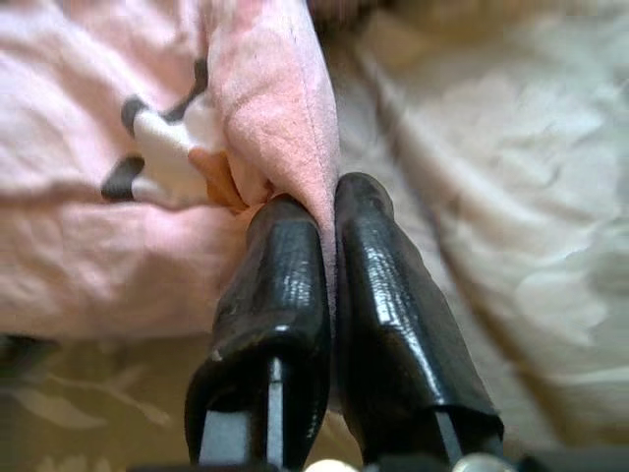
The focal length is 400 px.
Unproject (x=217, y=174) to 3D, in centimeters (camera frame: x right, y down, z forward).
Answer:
(-2.7, -1.7, 11.6)

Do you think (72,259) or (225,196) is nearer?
(225,196)

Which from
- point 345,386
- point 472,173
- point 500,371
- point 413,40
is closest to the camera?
point 345,386

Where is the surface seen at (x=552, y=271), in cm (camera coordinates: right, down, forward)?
(9.6, 1.6, 15.2)

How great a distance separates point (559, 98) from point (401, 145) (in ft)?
0.263

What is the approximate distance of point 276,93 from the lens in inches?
3.42

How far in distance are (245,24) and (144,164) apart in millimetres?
63

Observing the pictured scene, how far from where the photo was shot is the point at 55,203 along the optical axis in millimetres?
147

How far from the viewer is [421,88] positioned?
0.219 metres

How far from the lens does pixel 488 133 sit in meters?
0.191

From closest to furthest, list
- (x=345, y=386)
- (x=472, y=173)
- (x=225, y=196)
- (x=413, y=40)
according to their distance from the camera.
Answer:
1. (x=345, y=386)
2. (x=225, y=196)
3. (x=472, y=173)
4. (x=413, y=40)

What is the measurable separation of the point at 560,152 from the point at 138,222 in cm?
18.2

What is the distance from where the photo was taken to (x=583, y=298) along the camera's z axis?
145 millimetres

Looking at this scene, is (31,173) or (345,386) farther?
(31,173)

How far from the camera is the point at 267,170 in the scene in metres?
0.081

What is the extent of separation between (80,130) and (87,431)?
0.422ft

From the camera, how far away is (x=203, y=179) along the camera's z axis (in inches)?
4.87

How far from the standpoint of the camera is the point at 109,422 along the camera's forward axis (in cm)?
16.9

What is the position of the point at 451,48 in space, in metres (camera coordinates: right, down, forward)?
(0.083, -0.108, 0.228)

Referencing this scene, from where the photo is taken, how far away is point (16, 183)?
144mm

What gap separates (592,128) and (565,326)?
98mm

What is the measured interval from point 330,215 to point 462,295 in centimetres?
10.8

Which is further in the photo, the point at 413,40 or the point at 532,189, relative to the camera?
the point at 413,40
